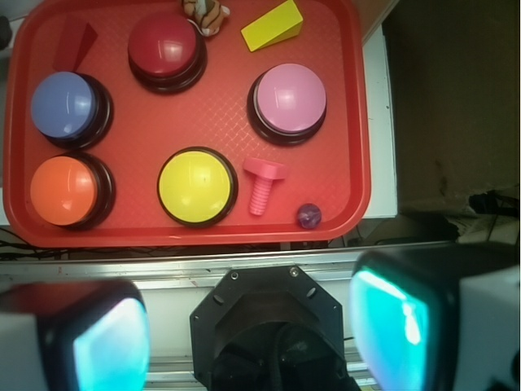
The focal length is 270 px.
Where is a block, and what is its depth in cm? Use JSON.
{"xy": [279, 24], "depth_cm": 29.0}
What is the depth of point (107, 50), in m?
0.300
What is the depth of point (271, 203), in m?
0.300
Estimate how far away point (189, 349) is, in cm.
28.8
